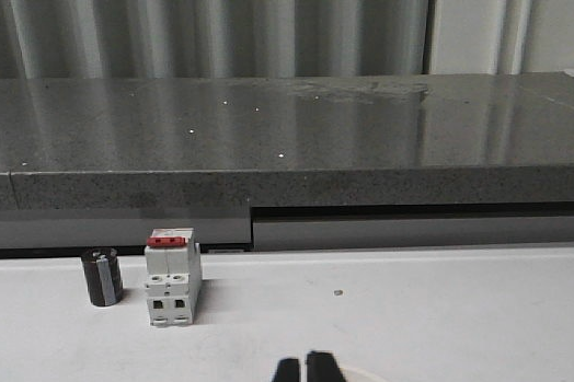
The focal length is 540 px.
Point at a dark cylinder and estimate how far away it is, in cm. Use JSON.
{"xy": [101, 267], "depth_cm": 47.6}
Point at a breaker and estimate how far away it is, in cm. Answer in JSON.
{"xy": [174, 267], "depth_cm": 45.5}
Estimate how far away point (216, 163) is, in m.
0.563
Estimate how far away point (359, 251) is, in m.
0.590
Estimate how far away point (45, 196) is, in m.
0.542
